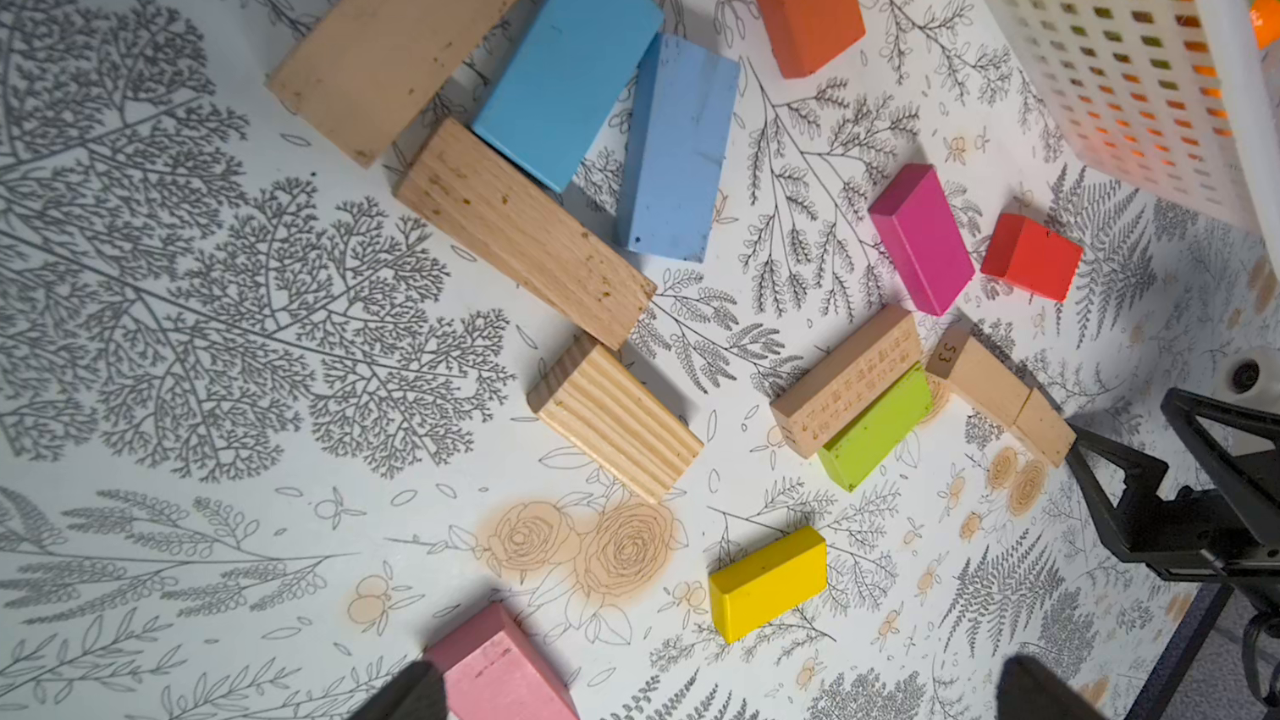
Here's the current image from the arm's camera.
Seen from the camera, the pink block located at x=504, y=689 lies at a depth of 0.20 m.
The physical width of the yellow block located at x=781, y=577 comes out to 0.03 m.
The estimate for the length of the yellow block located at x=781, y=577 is 0.06 m.
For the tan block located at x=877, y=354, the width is 0.03 m.
